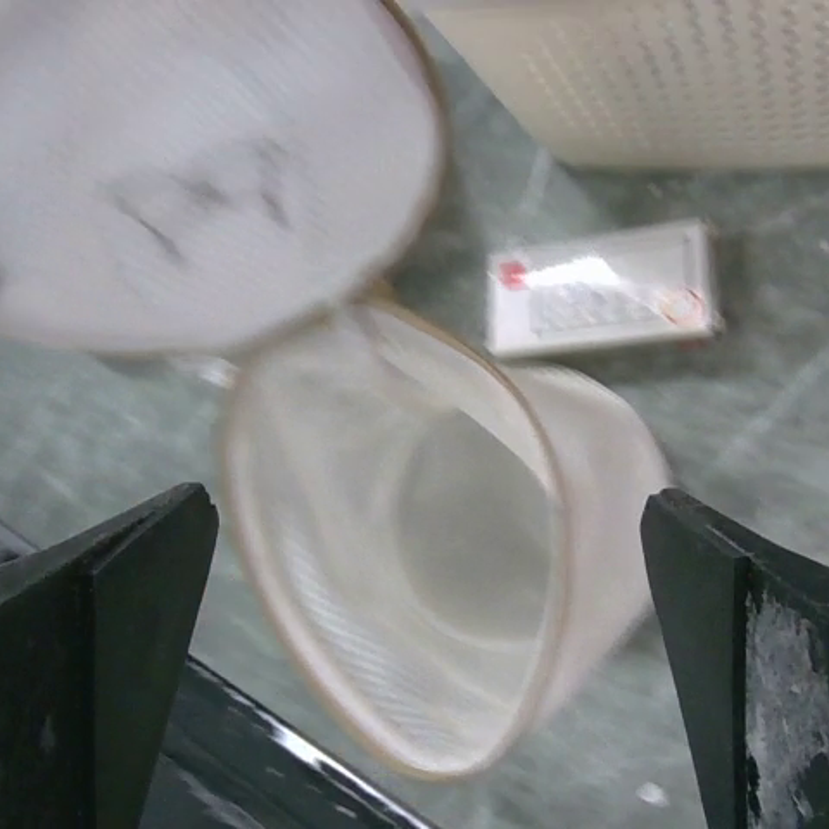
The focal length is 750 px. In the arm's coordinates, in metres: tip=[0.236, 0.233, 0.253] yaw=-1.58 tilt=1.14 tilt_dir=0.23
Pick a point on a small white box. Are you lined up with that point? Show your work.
Small white box: at (601, 292)
Spot straight below the gripper: (674, 545)
Error right in the picture ≈ -0.021 m
Error up in the picture ≈ 0.122 m
Picture right, in the arm's axes = (cos(yaw), sin(yaw)) = (cos(-1.58), sin(-1.58)) = (-0.009, -1.000)
Picture up, in the arm's axes = (-sin(yaw), cos(yaw)) = (1.000, -0.009)
Move = error right * picture right + error up * picture up = -0.021 * (-0.009, -1.000) + 0.122 * (1.000, -0.009) = (0.122, 0.020) m
New position = tip + move = (0.236, 0.233) + (0.122, 0.020) = (0.358, 0.253) m
Length of the move = sqrt(0.122^2 + 0.020^2) = 0.124 m
Lined up (within 0.02 m)? 0.124 >= 0.02, so no
